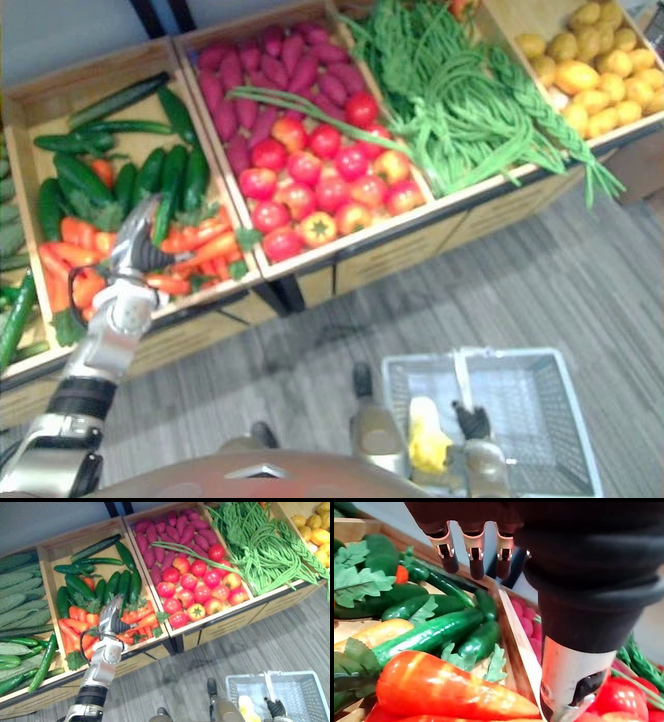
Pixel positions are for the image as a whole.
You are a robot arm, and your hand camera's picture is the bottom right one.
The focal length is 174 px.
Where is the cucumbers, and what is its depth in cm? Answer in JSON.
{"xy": [435, 633], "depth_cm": 20.6}
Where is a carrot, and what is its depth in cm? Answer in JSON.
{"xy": [450, 691], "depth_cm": 12.6}
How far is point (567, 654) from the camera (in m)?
0.070
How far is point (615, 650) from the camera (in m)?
0.069
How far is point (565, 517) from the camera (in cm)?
4.6
